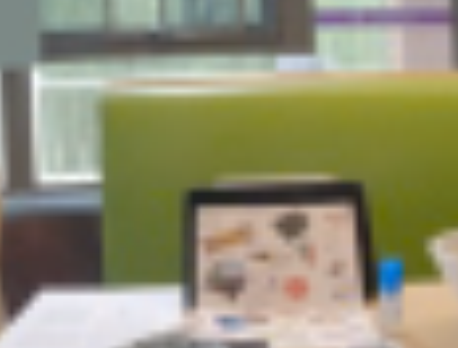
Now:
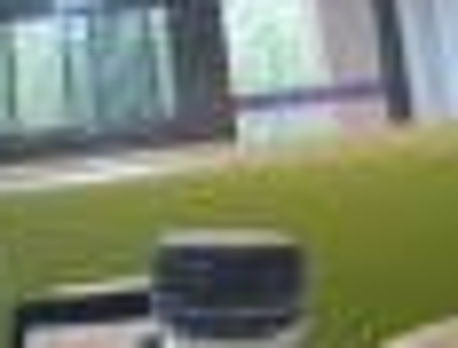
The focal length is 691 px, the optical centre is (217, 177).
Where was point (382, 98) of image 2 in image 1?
[449, 26]
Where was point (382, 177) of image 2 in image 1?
[443, 111]
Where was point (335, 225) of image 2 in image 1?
[400, 146]
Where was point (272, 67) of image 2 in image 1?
out of view
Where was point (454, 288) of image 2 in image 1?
out of view
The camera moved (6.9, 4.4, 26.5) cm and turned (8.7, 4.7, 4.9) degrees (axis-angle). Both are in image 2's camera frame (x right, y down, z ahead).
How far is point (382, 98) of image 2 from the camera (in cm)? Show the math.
In image 1: (449, 26)
Lens distortion: too large to triangulate
Depth ≈ 330.6 cm
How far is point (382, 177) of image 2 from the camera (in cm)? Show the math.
In image 1: (443, 111)
Lens distortion: too large to triangulate
Depth ≈ 127.0 cm
